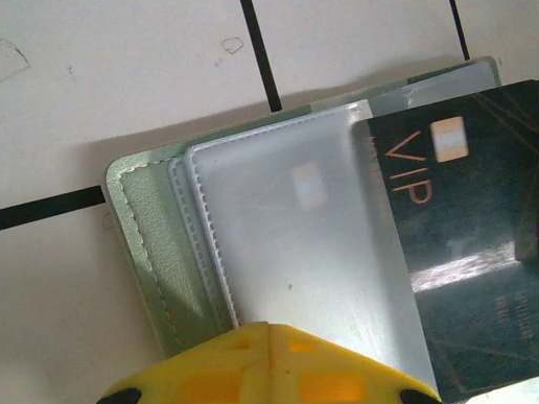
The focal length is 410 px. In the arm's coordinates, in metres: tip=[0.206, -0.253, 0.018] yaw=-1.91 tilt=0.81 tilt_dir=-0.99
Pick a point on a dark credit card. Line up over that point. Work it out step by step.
Dark credit card: pixel (470, 255)
Going straight down, the gripper lands at: (241, 338)
Error right in the picture ≈ 0.056 m
Error up in the picture ≈ 0.021 m
Picture right, in the arm's axes = (cos(yaw), sin(yaw)) = (cos(-1.91), sin(-1.91)) = (-0.333, -0.943)
Picture up, in the arm's axes = (-sin(yaw), cos(yaw)) = (0.943, -0.333)
Move = error right * picture right + error up * picture up = 0.056 * (-0.333, -0.943) + 0.021 * (0.943, -0.333) = (0.001, -0.060) m
Goal = tip + move = (0.206, -0.253) + (0.001, -0.060) = (0.207, -0.313) m
Length of the move = sqrt(0.001^2 + (-0.060)^2) = 0.060 m
Lined up to begin with (within 0.02 m)? 0.060 >= 0.02, so no
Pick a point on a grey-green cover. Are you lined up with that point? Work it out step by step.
Grey-green cover: pixel (150, 245)
Going straight down, the gripper lands at: (241, 338)
Error right in the picture ≈ -0.025 m
Error up in the picture ≈ 0.023 m
Picture right, in the arm's axes = (cos(yaw), sin(yaw)) = (cos(-1.91), sin(-1.91)) = (-0.333, -0.943)
Picture up, in the arm's axes = (-sin(yaw), cos(yaw)) = (0.943, -0.333)
Move = error right * picture right + error up * picture up = -0.025 * (-0.333, -0.943) + 0.023 * (0.943, -0.333) = (0.030, 0.016) m
Goal = tip + move = (0.206, -0.253) + (0.030, 0.016) = (0.236, -0.237) m
Length of the move = sqrt(0.030^2 + 0.016^2) = 0.034 m
Lined up (within 0.02 m)? 0.034 >= 0.02, so no
